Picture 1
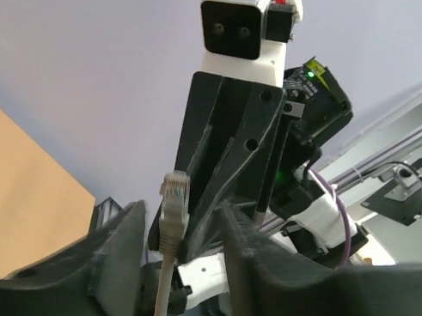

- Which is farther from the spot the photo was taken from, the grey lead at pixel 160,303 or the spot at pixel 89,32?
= spot at pixel 89,32
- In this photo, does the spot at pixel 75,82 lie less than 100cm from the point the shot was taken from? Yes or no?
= yes
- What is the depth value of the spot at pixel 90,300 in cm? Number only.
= 6.9
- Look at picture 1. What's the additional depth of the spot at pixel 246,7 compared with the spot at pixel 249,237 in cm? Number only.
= 12.1
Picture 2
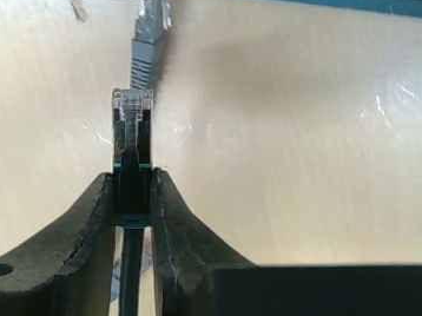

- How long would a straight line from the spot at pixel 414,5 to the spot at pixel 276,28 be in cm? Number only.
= 5.8
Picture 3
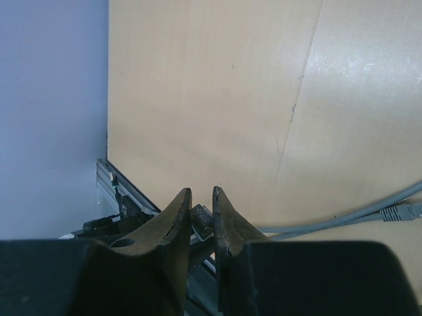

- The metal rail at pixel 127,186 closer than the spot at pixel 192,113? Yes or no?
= no
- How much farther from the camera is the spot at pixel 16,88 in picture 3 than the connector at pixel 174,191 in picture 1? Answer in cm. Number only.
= 40.4
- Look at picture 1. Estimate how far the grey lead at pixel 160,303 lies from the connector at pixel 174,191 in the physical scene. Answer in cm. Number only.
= 6.2
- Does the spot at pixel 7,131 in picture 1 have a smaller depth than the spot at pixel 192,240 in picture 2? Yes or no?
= no
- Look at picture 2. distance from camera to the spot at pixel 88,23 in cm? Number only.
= 18.6
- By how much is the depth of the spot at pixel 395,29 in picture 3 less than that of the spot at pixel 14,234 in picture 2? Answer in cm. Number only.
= 4.1
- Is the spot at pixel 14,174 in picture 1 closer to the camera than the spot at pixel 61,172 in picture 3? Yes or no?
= yes
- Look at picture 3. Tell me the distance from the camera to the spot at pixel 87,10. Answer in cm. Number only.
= 59.2
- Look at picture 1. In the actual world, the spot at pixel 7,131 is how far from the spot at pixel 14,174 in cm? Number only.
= 9.6
